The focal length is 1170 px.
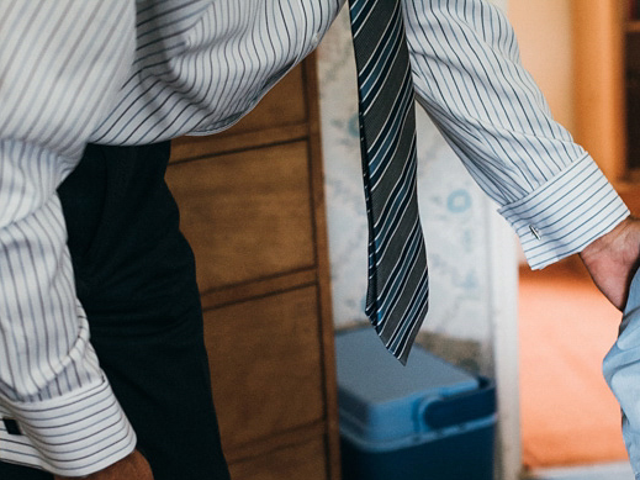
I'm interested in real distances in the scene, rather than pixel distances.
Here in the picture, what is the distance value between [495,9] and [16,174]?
591 millimetres

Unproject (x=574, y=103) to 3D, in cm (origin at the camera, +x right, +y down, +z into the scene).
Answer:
(84, -45, 388)

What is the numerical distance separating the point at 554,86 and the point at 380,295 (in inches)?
111

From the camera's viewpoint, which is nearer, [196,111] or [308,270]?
[196,111]

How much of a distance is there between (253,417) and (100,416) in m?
0.76

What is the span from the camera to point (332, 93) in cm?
213

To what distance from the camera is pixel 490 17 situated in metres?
1.22

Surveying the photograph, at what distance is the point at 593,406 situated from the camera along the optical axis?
9.08ft

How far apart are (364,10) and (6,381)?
0.45 m

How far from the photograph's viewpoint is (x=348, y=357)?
2020 mm

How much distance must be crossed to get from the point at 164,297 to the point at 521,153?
385 millimetres

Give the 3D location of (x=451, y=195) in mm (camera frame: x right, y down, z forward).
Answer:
(253, -85, 2249)

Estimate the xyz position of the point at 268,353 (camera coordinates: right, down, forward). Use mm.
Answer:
(-72, 160, 1654)

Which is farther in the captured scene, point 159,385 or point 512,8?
point 512,8

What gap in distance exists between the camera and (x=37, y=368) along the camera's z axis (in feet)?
2.86

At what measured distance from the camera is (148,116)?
101 cm

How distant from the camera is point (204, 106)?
103 cm

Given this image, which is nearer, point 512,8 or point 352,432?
point 352,432

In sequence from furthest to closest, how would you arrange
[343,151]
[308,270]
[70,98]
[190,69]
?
[343,151] → [308,270] → [190,69] → [70,98]

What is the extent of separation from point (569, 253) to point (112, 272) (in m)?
0.47

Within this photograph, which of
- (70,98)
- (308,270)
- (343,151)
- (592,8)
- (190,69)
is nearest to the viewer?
(70,98)

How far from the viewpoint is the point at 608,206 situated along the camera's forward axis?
1.17 m

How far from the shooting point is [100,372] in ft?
2.99
